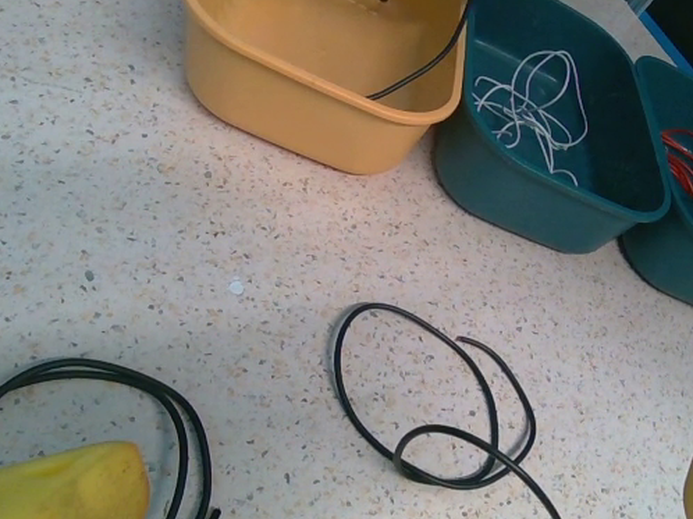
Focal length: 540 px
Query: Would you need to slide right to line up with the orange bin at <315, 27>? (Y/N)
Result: N
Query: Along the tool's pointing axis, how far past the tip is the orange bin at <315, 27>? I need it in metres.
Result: 0.374
